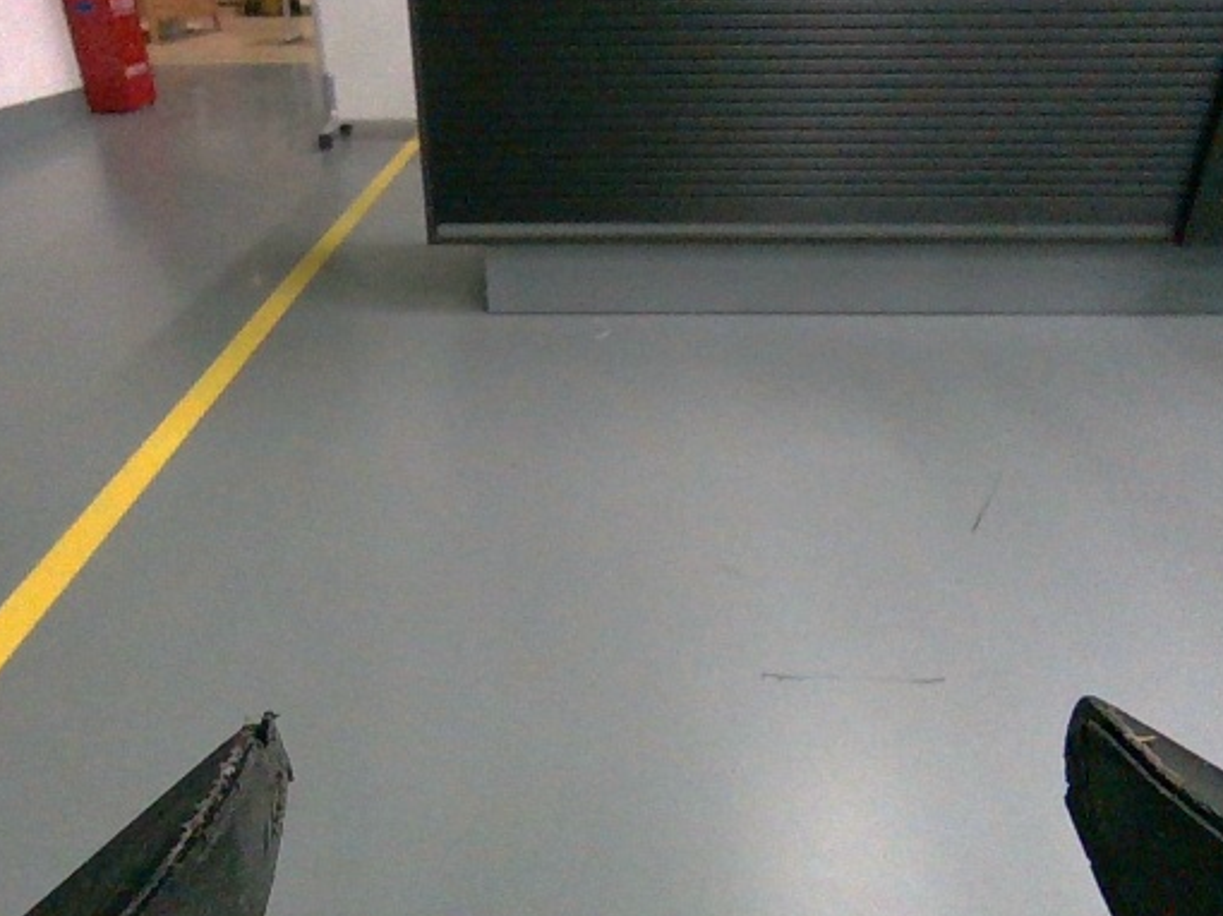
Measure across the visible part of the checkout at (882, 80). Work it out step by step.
Actual size ≈ 132.8 cm
Edges: (416, 80), (1221, 80)
Size in pixels = 1221 - 416 = 805 px
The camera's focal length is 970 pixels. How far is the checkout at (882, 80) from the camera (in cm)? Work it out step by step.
Depth = focal length * actual size / size in pixels = 970 * 132.8 / 805 = 160.0 cm
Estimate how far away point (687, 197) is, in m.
1.669
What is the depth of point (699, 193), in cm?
166.6
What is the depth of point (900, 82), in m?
1.581
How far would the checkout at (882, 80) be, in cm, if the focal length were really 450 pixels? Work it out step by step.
Depth = focal length * actual size / size in pixels = 450 * 132.8 / 805 = 74.2 cm
